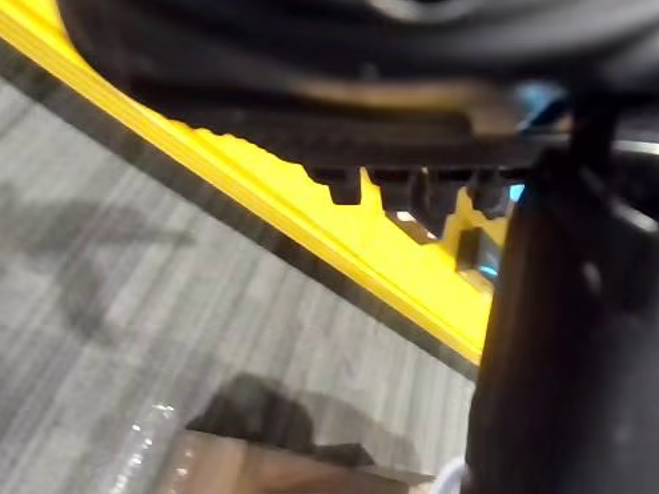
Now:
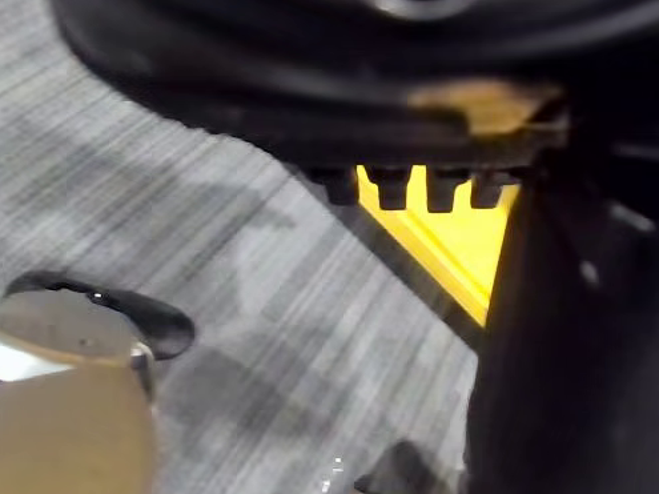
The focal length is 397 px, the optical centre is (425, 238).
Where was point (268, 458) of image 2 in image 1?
[67, 419]
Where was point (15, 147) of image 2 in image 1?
out of view
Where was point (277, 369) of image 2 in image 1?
[57, 325]
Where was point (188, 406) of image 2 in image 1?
out of view
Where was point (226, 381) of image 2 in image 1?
out of view
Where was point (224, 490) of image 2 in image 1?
[14, 461]
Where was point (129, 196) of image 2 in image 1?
out of view
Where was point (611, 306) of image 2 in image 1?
on the gripper
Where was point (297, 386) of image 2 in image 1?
[90, 340]
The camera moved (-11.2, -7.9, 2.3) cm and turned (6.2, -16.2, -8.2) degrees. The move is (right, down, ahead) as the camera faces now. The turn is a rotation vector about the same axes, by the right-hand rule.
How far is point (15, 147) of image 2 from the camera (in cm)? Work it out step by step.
Same point in image 1: out of view, so can't triangulate
Depth: about 46.5 cm
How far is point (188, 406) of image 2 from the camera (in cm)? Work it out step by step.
Same point in image 1: out of view, so can't triangulate
Depth: about 52.0 cm
